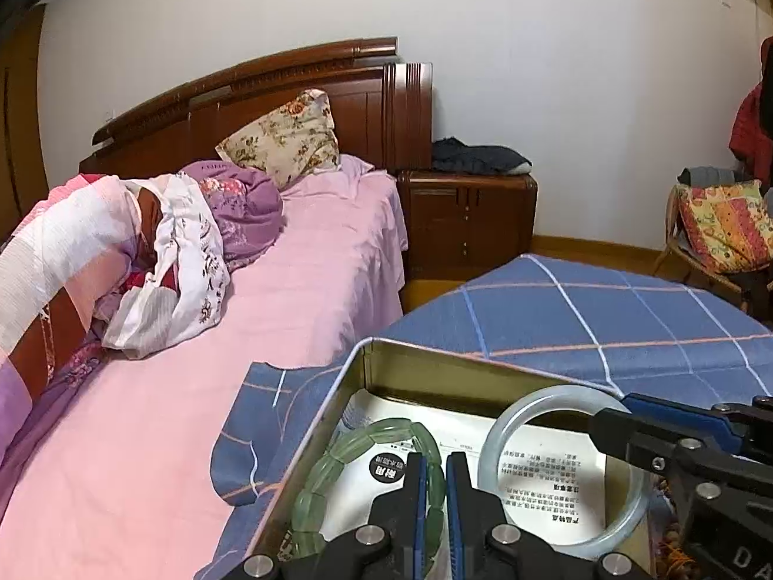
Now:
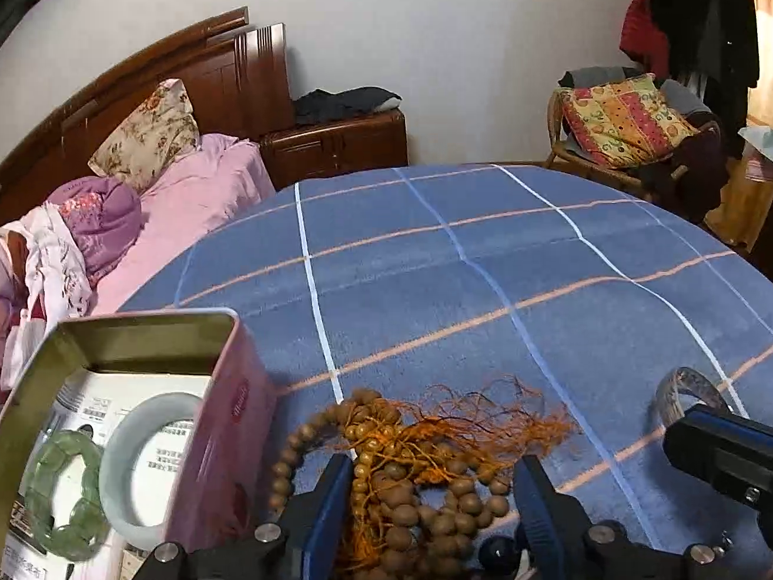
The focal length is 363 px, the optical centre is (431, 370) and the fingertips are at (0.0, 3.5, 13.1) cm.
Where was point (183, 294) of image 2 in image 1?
[489, 346]
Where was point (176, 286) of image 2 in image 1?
[477, 336]
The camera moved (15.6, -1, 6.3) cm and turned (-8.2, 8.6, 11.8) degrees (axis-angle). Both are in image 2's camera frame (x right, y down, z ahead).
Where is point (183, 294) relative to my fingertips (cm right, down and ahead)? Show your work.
In image 1: (489, 346)
Lens distortion: too large to triangulate
Depth ≈ 19.3 cm
Right of the camera ≈ -16.2 cm
Down from the camera ≈ -5.0 cm
Offset = (right, down, depth) − fingertips = (-16.2, -5.0, 19.3) − (0.0, 3.5, 13.1) = (-16.2, -8.5, 6.2) cm
Would closing now pinch that exact spot? no
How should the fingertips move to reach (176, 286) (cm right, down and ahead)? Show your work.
In image 1: (477, 336)
Lens distortion: too large to triangulate
Depth ≈ 19.9 cm
Right of the camera ≈ -17.5 cm
Down from the camera ≈ -5.7 cm
Offset = (right, down, depth) − fingertips = (-17.5, -5.7, 19.9) − (0.0, 3.5, 13.1) = (-17.5, -9.2, 6.8) cm
Would closing now pinch that exact spot? no
